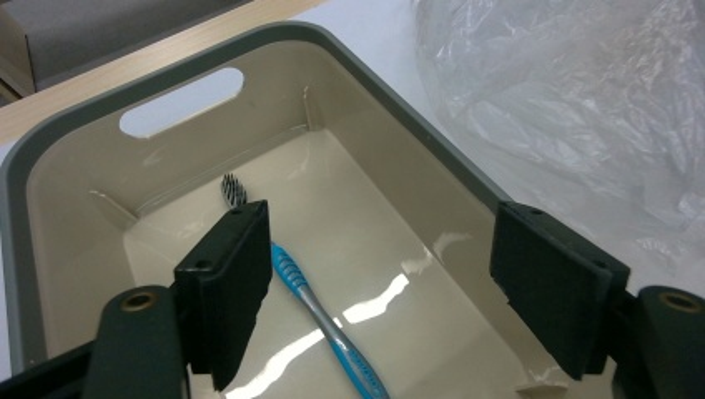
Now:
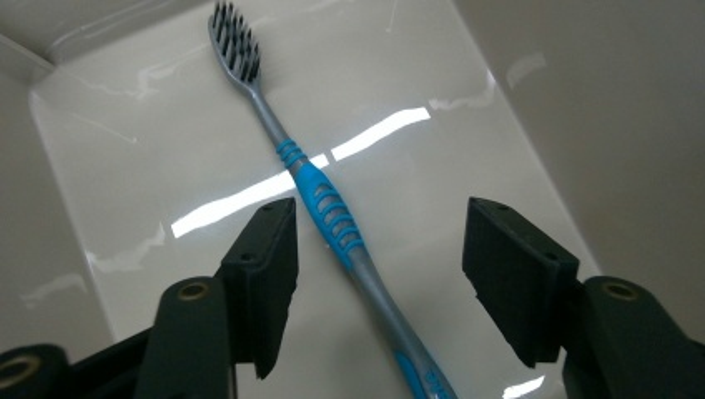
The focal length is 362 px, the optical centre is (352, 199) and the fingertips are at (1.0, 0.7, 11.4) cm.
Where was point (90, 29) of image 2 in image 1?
[158, 198]
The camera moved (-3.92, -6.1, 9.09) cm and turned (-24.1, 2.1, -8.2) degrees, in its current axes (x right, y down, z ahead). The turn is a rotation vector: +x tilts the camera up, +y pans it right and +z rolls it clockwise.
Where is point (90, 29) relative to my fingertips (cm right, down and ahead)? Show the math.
Same point in image 1: (158, 198)
Lens distortion: small
With the camera's turn undone = (158, 198) rotated by (24.1, -2.1, 8.2) degrees = (131, 0)
Shift in x = 131 − 90 = 41 px
Pixels from centre = 131 − 352 = -221 px
Depth = (focal length × move right − pixels from centre × move ahead) ÷ shift = (362 × (-3.92) − (-221) × 9.09) ÷ 41 = (-1419.04 − (-2008.89)) ÷ 41 = 589.85 ÷ 41 = 14.4 cm
Right of the camera ≈ -10.5 cm
Down from the camera ≈ -6.9 cm
From the fingertips = (right, down, depth) − fingertips = (-10.5, -6.9, 14.4) − (1.0, 0.7, 11.4) = (-11.5, -7.6, 3.0) cm
Between the fingers? no
